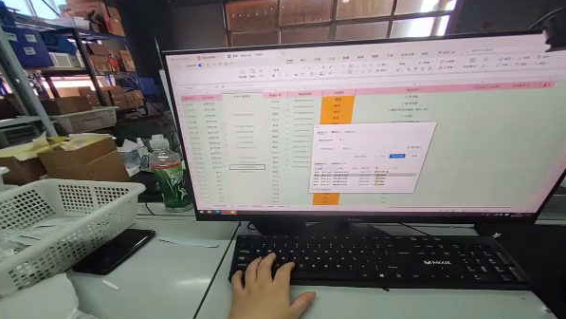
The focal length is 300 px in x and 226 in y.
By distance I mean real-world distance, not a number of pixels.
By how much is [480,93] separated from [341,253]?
334 millimetres

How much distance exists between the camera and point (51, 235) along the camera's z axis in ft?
1.42

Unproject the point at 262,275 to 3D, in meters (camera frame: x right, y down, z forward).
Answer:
(-0.027, 0.214, 0.385)

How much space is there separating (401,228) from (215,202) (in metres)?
0.38

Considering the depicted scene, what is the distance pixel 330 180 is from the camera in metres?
0.48

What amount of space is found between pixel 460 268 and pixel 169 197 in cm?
62.2

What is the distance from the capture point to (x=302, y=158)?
466 mm

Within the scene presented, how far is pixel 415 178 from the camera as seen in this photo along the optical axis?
47.6 cm

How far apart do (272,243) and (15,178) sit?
2.326ft

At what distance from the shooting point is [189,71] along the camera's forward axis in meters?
0.43

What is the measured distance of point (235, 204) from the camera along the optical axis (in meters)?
0.50

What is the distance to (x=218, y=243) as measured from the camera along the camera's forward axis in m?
0.55

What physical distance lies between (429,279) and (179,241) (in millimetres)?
459

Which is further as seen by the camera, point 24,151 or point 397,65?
point 24,151

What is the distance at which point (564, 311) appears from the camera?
38.3cm

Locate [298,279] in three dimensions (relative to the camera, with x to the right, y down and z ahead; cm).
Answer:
(2.7, 24.2, 42.1)

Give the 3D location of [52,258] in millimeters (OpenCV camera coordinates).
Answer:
(-389, 213, 428)

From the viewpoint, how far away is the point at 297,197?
1.613ft

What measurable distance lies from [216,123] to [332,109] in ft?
0.52
